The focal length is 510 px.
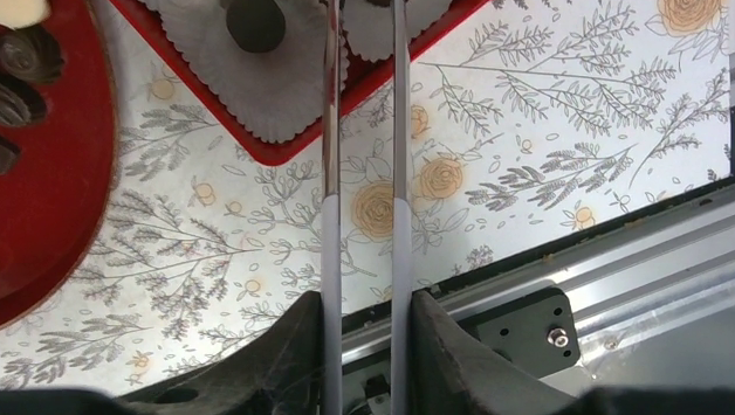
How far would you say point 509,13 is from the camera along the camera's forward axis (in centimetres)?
28.7

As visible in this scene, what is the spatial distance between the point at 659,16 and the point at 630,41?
20 millimetres

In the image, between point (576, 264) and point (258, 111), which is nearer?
point (258, 111)

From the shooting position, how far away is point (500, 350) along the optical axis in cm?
35.4

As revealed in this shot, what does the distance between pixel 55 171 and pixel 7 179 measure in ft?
0.085

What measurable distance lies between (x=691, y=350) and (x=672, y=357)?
16 millimetres

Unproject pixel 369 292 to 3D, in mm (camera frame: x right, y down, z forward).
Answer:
(1, 58, 339)

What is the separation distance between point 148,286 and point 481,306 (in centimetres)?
22.2

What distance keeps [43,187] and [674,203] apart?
1.320 feet

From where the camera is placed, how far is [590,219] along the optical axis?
1.116ft

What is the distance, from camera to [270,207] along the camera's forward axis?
0.309 m

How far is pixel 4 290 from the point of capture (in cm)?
30.0

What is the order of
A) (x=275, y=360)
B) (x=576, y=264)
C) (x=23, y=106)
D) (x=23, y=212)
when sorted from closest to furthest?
(x=275, y=360) < (x=23, y=106) < (x=23, y=212) < (x=576, y=264)

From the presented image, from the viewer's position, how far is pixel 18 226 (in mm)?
289

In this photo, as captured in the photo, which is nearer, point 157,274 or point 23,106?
point 23,106

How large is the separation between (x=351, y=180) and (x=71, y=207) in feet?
0.533

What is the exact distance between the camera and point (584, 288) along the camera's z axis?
35.9cm

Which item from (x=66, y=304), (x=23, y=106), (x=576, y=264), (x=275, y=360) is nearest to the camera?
(x=275, y=360)

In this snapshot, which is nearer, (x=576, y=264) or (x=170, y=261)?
(x=170, y=261)

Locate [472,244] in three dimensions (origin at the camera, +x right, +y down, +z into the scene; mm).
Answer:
(70, 25, 336)

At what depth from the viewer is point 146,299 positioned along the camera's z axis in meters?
0.320

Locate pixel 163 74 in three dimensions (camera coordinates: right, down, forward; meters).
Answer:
(-0.109, -0.071, 0.275)

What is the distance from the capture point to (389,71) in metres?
0.250
